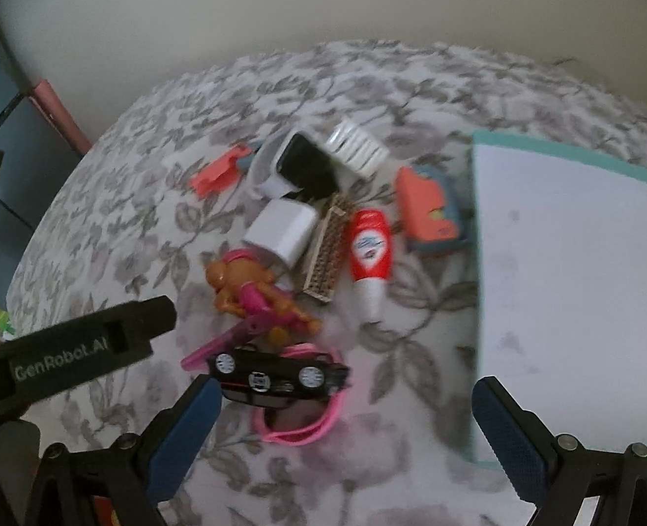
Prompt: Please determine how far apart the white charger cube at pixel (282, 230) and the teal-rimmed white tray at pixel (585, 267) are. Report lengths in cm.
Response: 21.9 centimeters

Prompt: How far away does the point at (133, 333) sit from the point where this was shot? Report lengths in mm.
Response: 83 millimeters

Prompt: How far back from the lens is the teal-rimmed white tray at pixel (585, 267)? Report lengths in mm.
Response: 156 millimeters

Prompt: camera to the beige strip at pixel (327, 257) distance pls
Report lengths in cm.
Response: 19.9 centimeters

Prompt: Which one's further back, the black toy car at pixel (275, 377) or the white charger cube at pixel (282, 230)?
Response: The white charger cube

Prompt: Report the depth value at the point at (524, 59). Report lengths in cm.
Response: 31.6 centimeters

